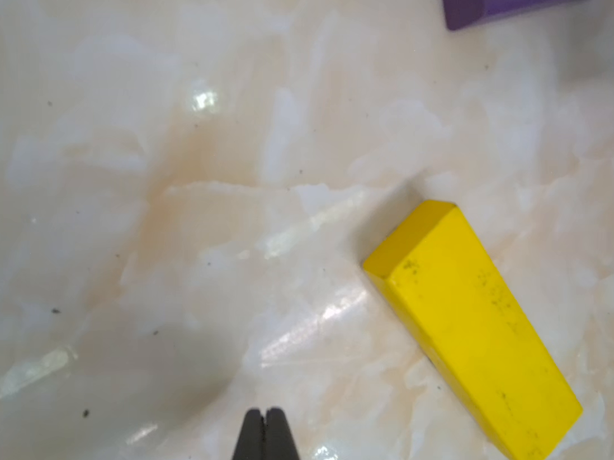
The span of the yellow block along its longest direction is 8.7 centimeters.
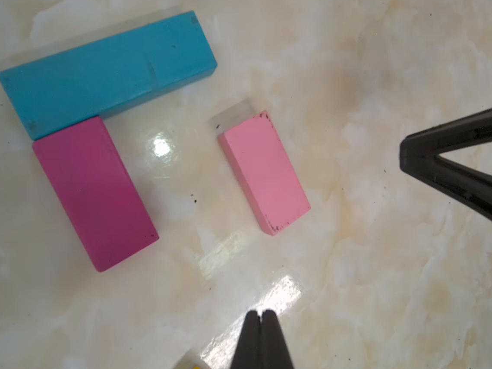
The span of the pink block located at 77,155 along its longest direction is 6.0 centimeters.
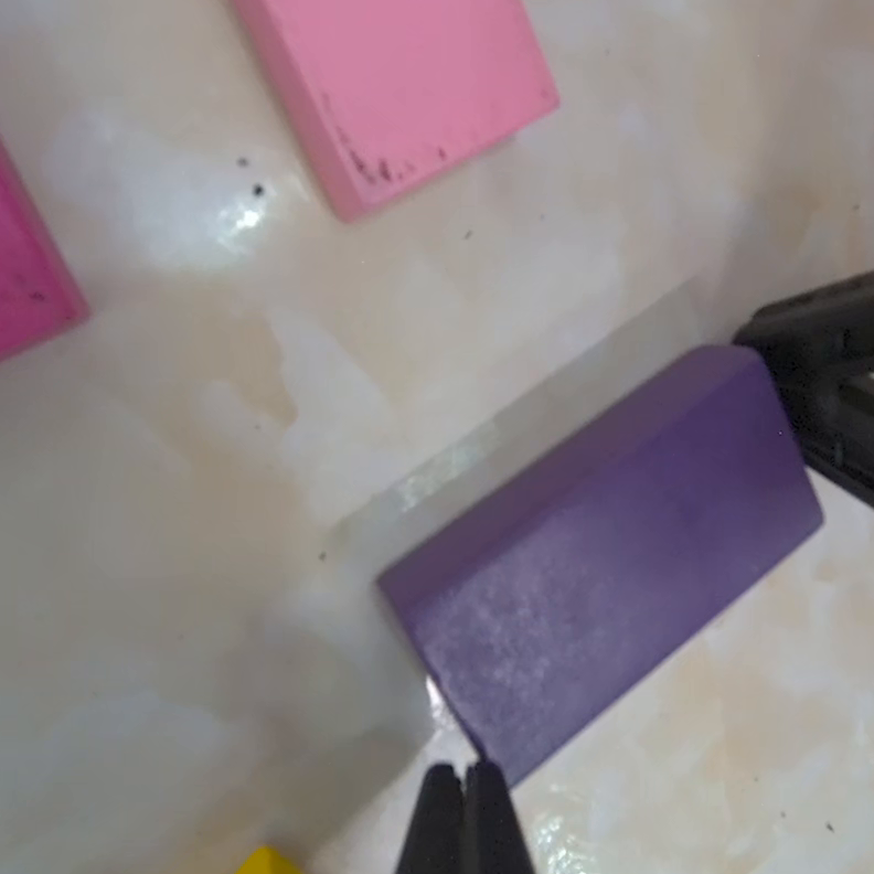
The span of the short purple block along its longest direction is 5.9 centimeters.
